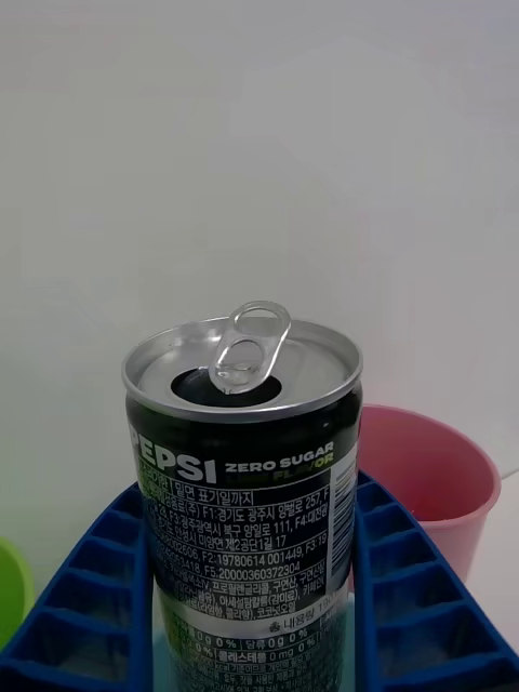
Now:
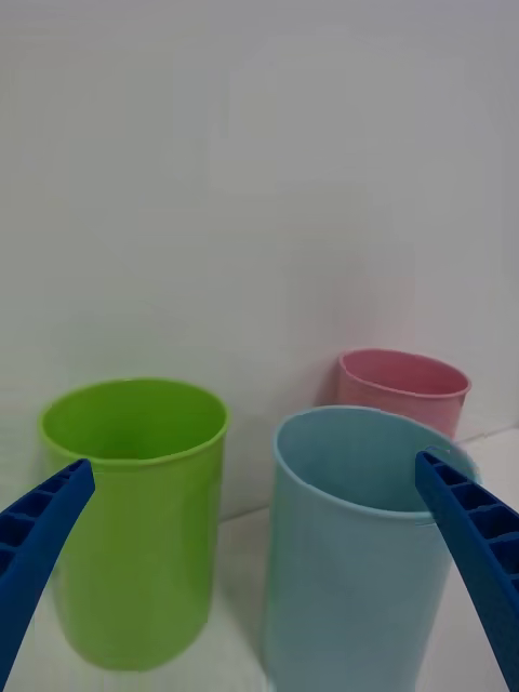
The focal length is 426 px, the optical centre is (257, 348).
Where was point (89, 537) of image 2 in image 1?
out of view
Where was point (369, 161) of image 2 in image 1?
[320, 113]
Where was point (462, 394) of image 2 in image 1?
[487, 508]
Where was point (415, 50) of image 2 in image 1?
out of view
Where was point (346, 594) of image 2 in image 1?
out of view
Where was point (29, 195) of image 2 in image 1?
out of view
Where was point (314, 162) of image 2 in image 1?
[216, 116]
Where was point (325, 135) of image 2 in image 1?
[235, 65]
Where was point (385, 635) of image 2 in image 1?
out of view
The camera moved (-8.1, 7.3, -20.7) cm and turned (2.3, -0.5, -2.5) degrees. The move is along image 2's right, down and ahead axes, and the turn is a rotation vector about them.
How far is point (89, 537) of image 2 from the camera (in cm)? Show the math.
In image 1: out of view, so can't triangulate
Depth by eye ≈ 33.6 cm
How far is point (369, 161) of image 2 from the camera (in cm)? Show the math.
In image 1: (320, 113)
Lens distortion: small
Corrected for the turn = (320, 113) rotated by (-2.3, 0.5, 2.5) degrees = (332, 137)
Disparity in x = 332 − 369 = -37 px
Pixels from centre = 332 − 257 = 75 px
Depth = (focal length × move right − pixels from centre × move ahead) / disparity = (426 × (-8.1) − 75 × (-20.7)) / (-37) = (-3450.6 − (-1552.5)) / (-37) = -1898.1 / (-37) = 51.3 cm
